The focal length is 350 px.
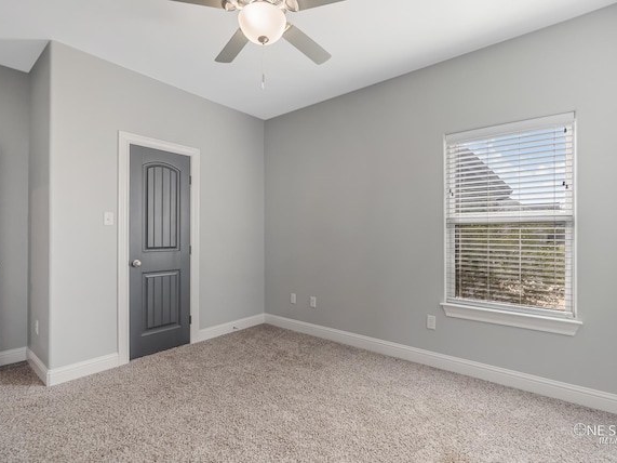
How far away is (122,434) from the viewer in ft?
6.70

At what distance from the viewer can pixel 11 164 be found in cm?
310

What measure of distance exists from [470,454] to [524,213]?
1690mm

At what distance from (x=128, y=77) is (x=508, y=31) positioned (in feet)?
10.3

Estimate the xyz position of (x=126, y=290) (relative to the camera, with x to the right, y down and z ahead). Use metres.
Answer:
(-1.64, 0.53, 3.16)

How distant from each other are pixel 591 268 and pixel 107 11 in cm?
365

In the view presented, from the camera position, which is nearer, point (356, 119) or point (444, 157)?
point (444, 157)

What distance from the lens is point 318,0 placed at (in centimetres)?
174

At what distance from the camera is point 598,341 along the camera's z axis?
2.26m

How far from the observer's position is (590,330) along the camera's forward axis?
229 centimetres

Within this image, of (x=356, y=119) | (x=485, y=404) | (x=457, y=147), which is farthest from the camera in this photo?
(x=356, y=119)

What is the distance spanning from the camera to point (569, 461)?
1777 millimetres

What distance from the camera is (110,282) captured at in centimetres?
305

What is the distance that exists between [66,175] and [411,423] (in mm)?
3079

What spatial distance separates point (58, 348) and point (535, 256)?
3.69 metres

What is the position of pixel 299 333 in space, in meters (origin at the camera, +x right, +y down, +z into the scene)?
(-0.10, 1.17, 3.99)

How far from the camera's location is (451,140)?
292 centimetres

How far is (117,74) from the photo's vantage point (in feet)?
10.1

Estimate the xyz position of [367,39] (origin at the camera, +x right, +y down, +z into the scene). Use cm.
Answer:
(45, -144, 260)

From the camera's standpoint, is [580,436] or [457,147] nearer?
[580,436]

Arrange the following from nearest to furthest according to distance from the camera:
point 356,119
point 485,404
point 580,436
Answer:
1. point 580,436
2. point 485,404
3. point 356,119

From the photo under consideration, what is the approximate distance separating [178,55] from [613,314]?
370 centimetres

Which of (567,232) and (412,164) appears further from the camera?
(412,164)
